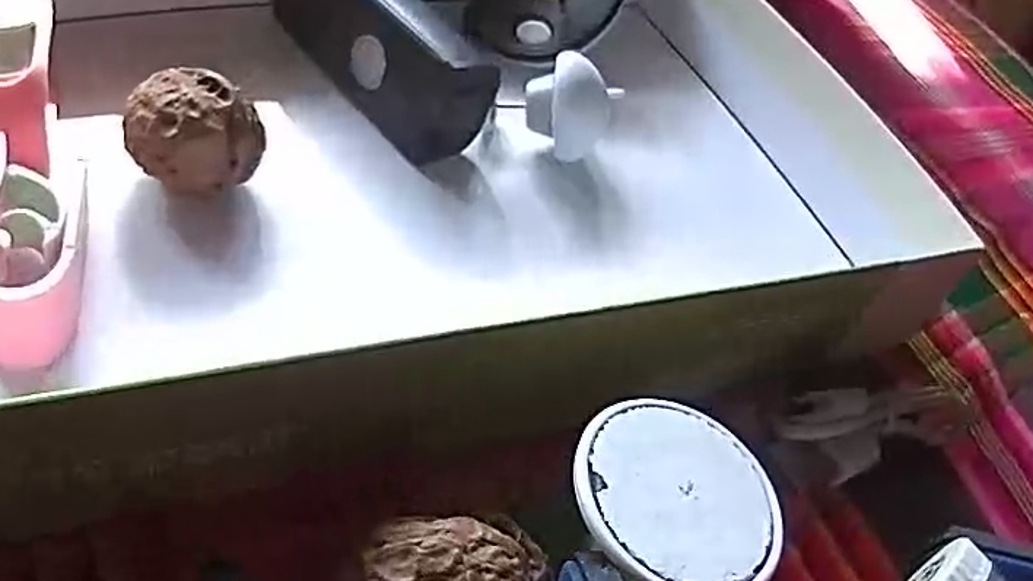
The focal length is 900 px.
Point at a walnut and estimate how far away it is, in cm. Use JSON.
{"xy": [188, 123], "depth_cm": 16.2}
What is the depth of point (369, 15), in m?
0.193
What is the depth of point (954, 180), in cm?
26.2
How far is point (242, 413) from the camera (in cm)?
12.1
